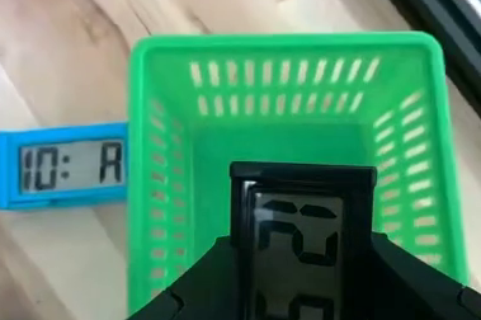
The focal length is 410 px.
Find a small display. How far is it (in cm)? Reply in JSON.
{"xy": [76, 165], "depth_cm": 18.2}
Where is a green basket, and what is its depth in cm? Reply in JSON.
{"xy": [302, 98], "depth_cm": 18.1}
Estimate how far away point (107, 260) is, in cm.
19.0
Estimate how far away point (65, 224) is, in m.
0.189
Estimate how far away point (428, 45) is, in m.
0.149
